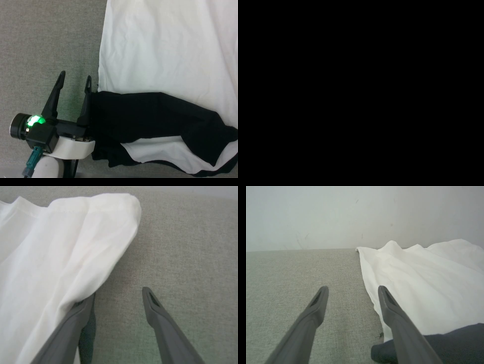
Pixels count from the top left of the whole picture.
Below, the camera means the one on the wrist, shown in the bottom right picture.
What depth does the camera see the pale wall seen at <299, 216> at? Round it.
Its depth is about 43 cm.
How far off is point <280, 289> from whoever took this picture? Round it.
The depth is 19 cm.
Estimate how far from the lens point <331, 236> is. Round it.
Looks like 50 cm.
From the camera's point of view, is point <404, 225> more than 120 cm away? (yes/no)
No.
